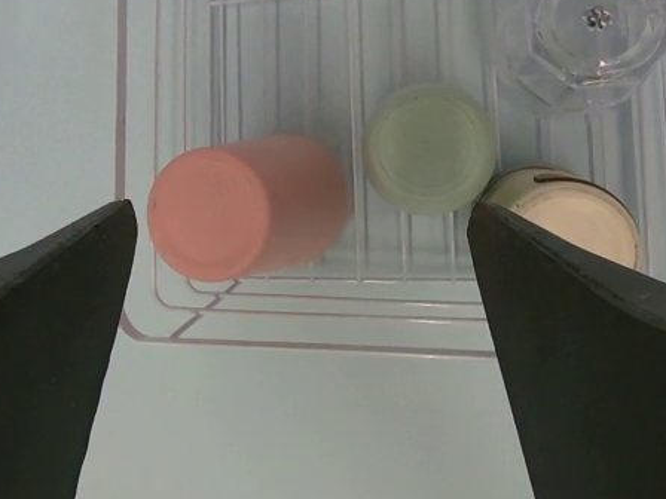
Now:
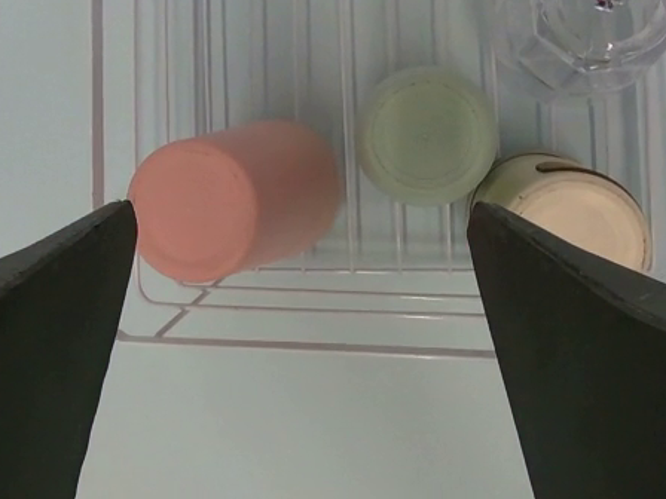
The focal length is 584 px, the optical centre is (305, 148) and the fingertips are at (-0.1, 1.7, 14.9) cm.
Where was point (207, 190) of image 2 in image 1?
[224, 194]
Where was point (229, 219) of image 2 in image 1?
[244, 221]
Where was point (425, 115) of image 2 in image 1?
[427, 126]
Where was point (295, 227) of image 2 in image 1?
[305, 234]
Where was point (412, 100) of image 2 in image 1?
[415, 112]
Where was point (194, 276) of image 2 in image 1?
[209, 276]
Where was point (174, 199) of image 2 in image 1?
[193, 202]
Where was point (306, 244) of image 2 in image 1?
[316, 253]
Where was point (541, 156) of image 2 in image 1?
[540, 169]
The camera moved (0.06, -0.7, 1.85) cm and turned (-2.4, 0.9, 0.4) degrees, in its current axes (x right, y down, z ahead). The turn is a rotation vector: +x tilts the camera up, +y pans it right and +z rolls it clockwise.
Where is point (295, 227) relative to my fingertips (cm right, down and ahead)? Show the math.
In image 1: (305, 234)
Lens distortion: small
With the camera's turn undone = (305, 234) rotated by (2.4, -0.9, -0.4) degrees = (296, 209)
Disparity in y = 209 - 227 = -18 px
Pixels from centre = 209 - 148 = 61 px
Depth = (focal length · move down - pixels from centre · move ahead) / disparity = (584 · (-0.7) - 61 · 1.85) / (-18) = (-408.8 - 112.85) / (-18) = -521.65 / (-18) = 29.0 cm
Right of the camera = (x - centre x) · depth / focal length = (295 - 305) · 29.0 / 584 = -0.5 cm
Down from the camera = (y - centre y) · depth / focal length = (227 - 148) · 29.0 / 584 = 3.9 cm
From the fingertips = (right, down, depth) - fingertips = (-0.5, 3.9, 29.0) - (-0.1, 1.7, 14.9) = (-0.4, 2.2, 14.1) cm
Is that point where the fingertips would close? no
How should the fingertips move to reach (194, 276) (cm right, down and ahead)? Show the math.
In image 1: (209, 276)
Lens distortion: small
With the camera's turn undone = (209, 276) rotated by (2.4, -0.9, -0.4) degrees = (201, 252)
Disparity in y = 252 - 276 = -24 px
Pixels from centre = 252 - 148 = 104 px
Depth = (focal length · move down - pixels from centre · move ahead) / disparity = (584 · (-0.7) - 104 · 1.85) / (-24) = (-408.8 - 192.4) / (-24) = -601.2 / (-24) = 25.1 cm
Right of the camera = (x - centre x) · depth / focal length = (194 - 305) · 25.1 / 584 = -4.8 cm
Down from the camera = (y - centre y) · depth / focal length = (276 - 148) · 25.1 / 584 = 5.5 cm
From the fingertips = (right, down, depth) - fingertips = (-4.8, 5.5, 25.1) - (-0.1, 1.7, 14.9) = (-4.7, 3.8, 10.2) cm
Is that point where the fingertips would close? no
